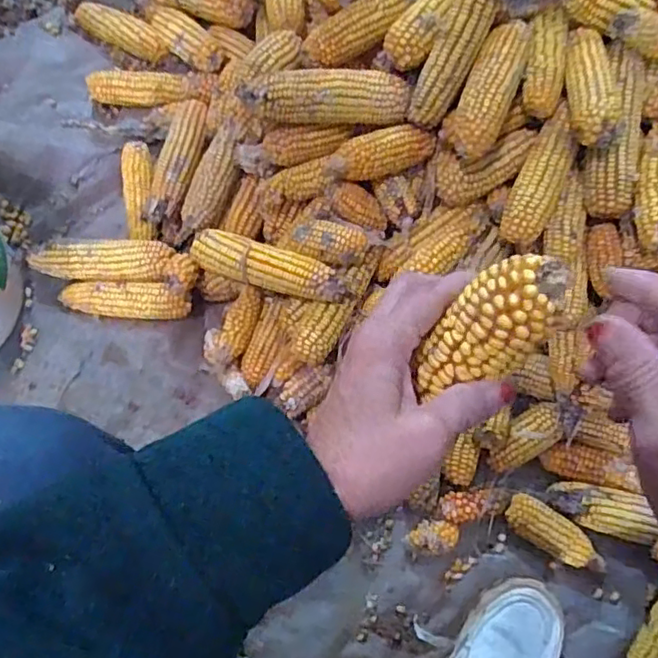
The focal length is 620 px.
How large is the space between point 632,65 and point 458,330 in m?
0.480

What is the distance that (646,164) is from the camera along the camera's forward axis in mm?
608

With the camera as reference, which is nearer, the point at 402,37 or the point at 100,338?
the point at 402,37

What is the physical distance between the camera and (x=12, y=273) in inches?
29.23

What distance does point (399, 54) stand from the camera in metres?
0.641

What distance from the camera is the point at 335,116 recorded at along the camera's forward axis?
0.651m

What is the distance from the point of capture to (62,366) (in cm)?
73.3

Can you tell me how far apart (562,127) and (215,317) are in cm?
44.0

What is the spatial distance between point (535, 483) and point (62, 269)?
0.602m

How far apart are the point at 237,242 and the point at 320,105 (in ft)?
0.569

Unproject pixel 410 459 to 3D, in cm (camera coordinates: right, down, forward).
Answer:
(3.5, 5.5, 26.4)

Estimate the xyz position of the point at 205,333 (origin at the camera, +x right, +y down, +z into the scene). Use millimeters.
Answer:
(-150, 5, 755)

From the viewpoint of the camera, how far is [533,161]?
2.096 ft

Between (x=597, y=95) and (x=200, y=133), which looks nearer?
(x=597, y=95)

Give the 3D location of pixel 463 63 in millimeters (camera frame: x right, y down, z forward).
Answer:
(134, -265, 623)

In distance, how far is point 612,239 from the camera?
2.128ft

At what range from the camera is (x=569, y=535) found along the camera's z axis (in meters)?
0.674

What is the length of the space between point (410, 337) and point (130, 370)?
526 millimetres

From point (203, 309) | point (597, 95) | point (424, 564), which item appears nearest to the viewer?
point (597, 95)

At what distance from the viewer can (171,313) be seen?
2.409 ft

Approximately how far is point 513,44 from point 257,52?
26.3cm

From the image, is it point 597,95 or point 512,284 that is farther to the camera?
point 597,95

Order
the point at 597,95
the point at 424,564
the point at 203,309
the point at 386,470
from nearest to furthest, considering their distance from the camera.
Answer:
1. the point at 386,470
2. the point at 597,95
3. the point at 424,564
4. the point at 203,309
